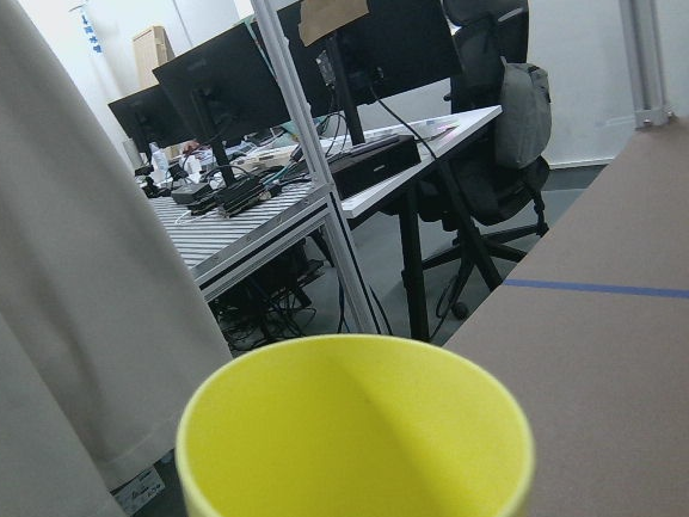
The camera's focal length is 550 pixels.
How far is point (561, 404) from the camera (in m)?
0.349
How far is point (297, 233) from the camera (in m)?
1.044
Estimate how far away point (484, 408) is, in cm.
12.6
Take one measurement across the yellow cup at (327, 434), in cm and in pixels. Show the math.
Real span ≈ 7.1 cm
Endpoints: (178, 434), (530, 434)
Span in the image = 530 − 178 = 352 px
